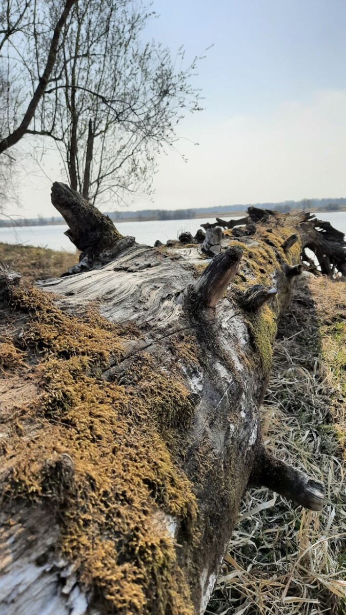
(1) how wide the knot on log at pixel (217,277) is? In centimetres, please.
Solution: 6 centimetres
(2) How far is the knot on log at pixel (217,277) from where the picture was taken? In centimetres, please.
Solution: 82 centimetres
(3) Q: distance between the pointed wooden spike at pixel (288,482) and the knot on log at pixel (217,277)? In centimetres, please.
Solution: 41 centimetres
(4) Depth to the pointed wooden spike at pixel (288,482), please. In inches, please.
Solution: 29 inches
